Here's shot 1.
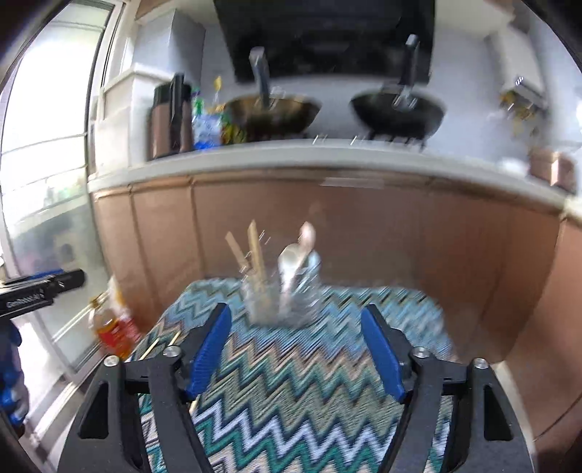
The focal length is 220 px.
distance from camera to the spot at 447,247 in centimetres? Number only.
45.3
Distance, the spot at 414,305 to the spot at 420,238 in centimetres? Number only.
15.3
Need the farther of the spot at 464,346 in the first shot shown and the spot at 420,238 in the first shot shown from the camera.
spot at 464,346 in the first shot shown
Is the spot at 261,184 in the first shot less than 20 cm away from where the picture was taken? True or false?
false
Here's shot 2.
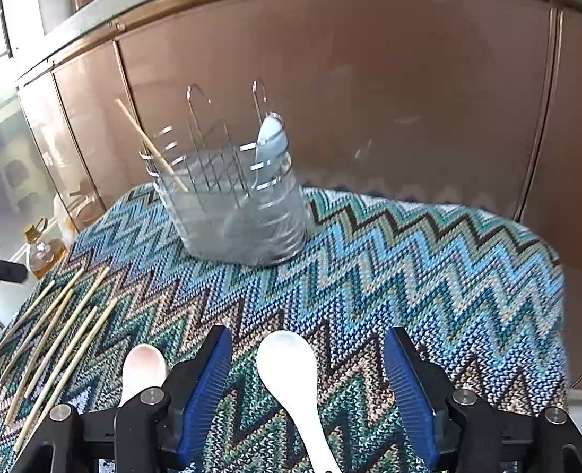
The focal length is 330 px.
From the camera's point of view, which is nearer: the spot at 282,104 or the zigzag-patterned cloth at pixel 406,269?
zigzag-patterned cloth at pixel 406,269
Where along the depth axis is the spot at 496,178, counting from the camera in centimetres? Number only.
31.1
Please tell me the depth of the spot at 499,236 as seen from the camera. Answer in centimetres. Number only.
28.9
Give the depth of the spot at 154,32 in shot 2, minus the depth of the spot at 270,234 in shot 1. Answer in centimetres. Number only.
-16.1
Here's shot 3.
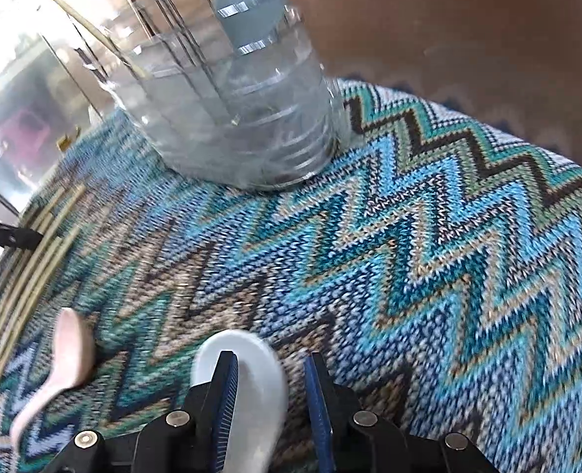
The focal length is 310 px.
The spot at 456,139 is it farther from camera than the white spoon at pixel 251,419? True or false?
true
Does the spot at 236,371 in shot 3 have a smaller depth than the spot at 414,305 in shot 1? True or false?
true
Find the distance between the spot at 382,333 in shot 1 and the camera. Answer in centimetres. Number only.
9.0
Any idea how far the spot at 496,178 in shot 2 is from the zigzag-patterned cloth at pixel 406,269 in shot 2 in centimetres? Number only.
15.9
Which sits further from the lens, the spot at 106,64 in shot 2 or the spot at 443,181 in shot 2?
spot at 106,64 in shot 2
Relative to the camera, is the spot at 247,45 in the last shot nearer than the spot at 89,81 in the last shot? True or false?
true
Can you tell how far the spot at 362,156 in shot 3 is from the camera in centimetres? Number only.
18.8
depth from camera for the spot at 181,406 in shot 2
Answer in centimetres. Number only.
7.1
